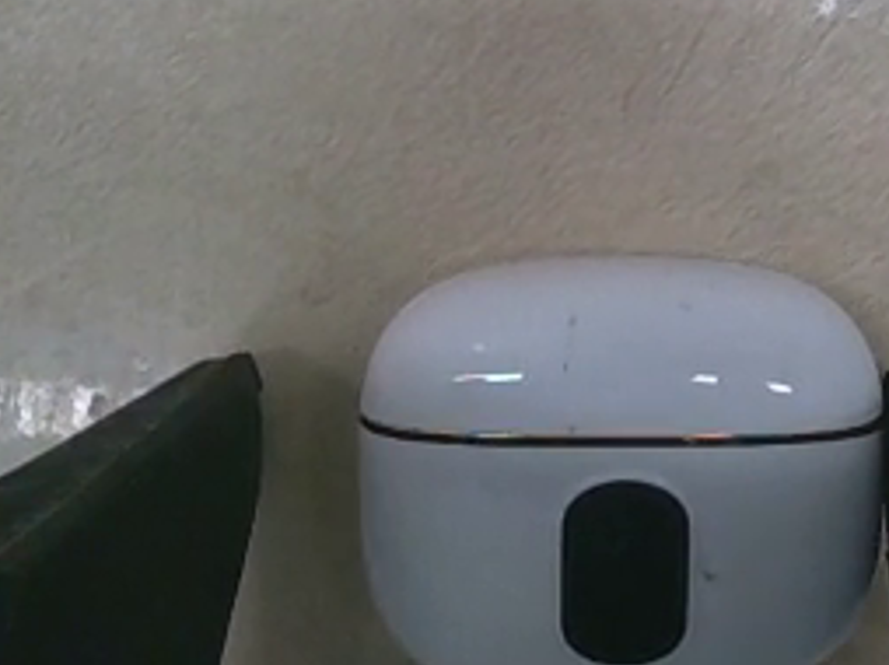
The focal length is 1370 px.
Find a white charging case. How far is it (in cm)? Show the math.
Pixel: (624, 456)
Edge pixels: (362, 481), (880, 481)
Apparent size = 880 - 362 = 518 px
Actual size ≈ 5.1 cm
Depth = focal length · actual size / apparent size = 1370 · 5.1 / 518 = 13.5 cm
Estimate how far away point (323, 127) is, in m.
0.149
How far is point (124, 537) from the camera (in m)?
0.107
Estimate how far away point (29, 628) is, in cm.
9.1
